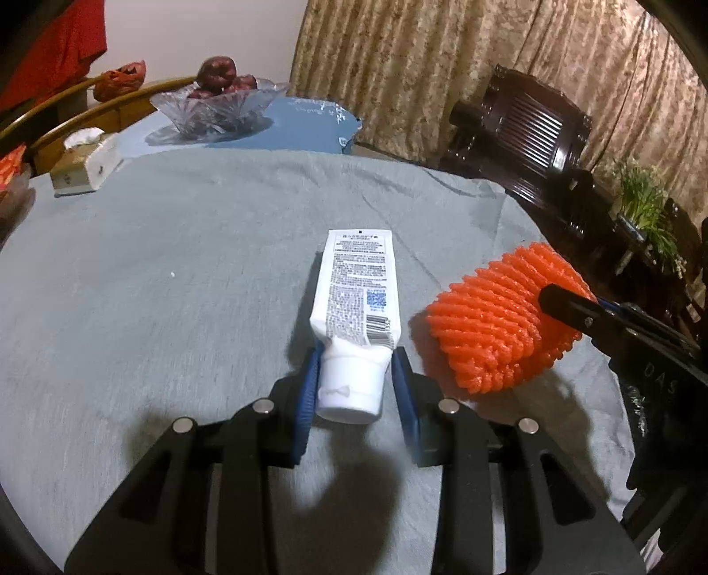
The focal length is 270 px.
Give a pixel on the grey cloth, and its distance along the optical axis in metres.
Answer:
(155, 266), 0.172 metres

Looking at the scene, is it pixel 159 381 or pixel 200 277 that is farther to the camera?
pixel 200 277

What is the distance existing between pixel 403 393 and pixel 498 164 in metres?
1.687

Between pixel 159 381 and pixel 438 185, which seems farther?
pixel 438 185

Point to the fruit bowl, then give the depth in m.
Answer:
(217, 106), 0.307 m

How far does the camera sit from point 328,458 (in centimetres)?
11.8

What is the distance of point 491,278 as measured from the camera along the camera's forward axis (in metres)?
0.156

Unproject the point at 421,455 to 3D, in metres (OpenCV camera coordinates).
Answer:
(0.018, 0.045, 0.063)

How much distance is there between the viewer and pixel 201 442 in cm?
6.1

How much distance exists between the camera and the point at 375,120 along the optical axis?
1809 millimetres

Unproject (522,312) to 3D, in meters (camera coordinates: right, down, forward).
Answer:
(0.097, 0.013, 0.137)

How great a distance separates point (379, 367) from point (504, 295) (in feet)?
0.310

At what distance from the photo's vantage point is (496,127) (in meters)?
1.268

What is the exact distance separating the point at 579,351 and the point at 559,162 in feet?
5.422

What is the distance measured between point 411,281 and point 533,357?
11.2 cm

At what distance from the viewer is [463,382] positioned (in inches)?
5.34

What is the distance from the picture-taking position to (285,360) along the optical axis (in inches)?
5.91

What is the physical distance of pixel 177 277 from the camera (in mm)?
170

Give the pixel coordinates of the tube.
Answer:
(359, 292)
